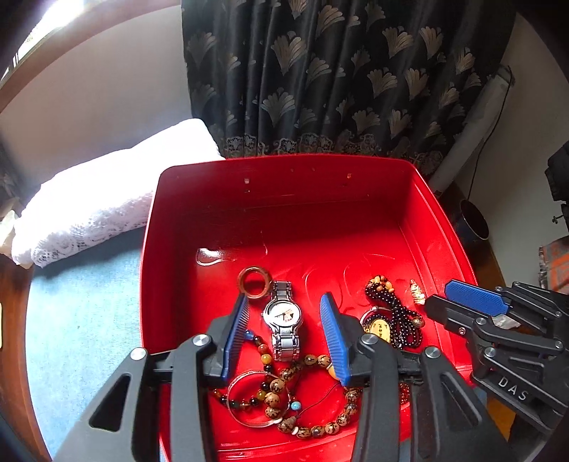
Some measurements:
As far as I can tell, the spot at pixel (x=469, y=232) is 68.3 cm from the camera.
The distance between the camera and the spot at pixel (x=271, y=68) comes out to 48.0 cm.
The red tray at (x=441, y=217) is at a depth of 17.1 cm.
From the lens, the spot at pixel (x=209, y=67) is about 51.5 cm away.
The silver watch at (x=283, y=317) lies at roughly 15.5 cm from the camera.
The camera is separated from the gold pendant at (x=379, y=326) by 16.6 cm.
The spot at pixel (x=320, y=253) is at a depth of 20.7 cm.
